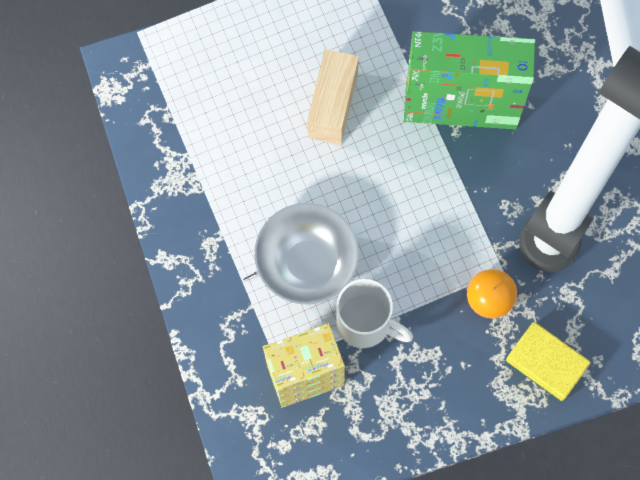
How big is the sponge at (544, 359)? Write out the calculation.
Real span ≈ 9.4 cm
Endpoints: (519, 341), (576, 382)
Span in the image = √((576 − 519)² + (382 − 341)²) = 70 px
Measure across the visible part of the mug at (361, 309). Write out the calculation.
Real span ≈ 9.3 cm
Endpoints: (348, 285), (380, 341)
Span in the image = √((380 − 348)² + (341 − 285)²) = 64 px
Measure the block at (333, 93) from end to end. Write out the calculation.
Real span ≈ 12.7 cm
Endpoints: (322, 140), (343, 53)
Span in the image = √((343 − 322)² + (140 − 53)²) = 89 px
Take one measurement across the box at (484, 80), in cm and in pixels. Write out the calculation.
Real span ≈ 16.4 cm
Endpoints: (407, 76), (531, 84)
Span in the image = √((531 − 407)² + (84 − 76)²) = 124 px
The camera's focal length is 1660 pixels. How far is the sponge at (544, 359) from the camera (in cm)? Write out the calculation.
Depth = focal length × real span ÷ span in the image = 1660 × 9.4 ÷ 70 = 222.9 cm
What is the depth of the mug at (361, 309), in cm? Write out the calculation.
Depth = focal length × real span ÷ span in the image = 1660 × 9.3 ÷ 64 = 241.2 cm
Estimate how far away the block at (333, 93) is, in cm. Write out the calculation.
Depth = focal length × real span ÷ span in the image = 1660 × 12.7 ÷ 89 = 236.9 cm
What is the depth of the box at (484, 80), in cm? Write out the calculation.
Depth = focal length × real span ÷ span in the image = 1660 × 16.4 ÷ 124 = 219.5 cm
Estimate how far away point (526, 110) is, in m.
2.390
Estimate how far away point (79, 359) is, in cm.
296.9
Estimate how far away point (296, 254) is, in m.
2.337
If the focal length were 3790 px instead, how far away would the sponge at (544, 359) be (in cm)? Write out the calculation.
Depth = focal length × real span ÷ span in the image = 3790 × 9.4 ÷ 70 = 508.9 cm
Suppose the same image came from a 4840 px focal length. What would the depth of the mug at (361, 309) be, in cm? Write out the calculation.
Depth = focal length × real span ÷ span in the image = 4840 × 9.3 ÷ 64 = 703.3 cm
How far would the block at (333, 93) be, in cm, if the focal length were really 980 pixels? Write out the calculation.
Depth = focal length × real span ÷ span in the image = 980 × 12.7 ÷ 89 = 139.8 cm
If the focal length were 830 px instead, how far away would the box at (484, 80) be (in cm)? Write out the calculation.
Depth = focal length × real span ÷ span in the image = 830 × 16.4 ÷ 124 = 109.8 cm
